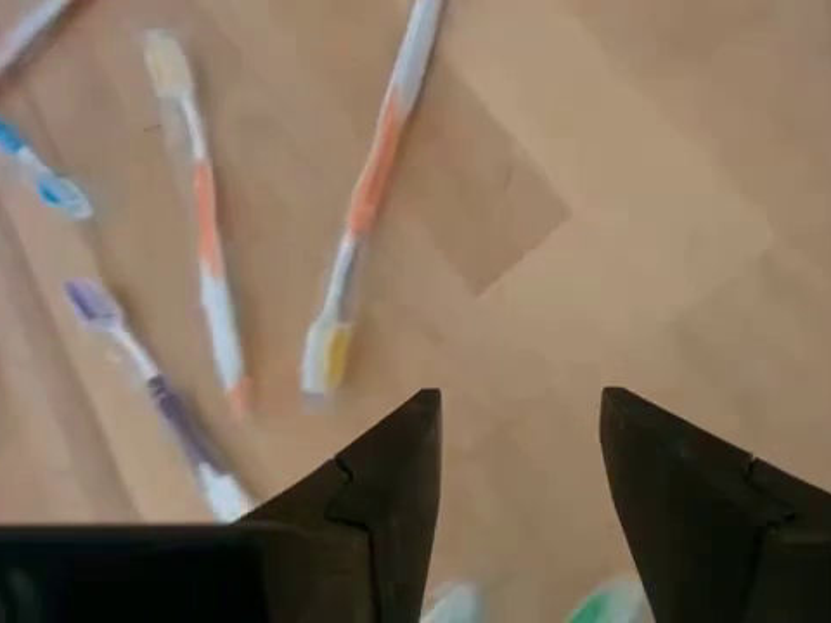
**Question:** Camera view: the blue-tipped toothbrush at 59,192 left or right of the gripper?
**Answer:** Left

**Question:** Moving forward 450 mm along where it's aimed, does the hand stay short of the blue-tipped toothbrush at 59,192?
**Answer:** No

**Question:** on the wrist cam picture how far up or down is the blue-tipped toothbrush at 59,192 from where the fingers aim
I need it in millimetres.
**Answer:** Up: 12 mm

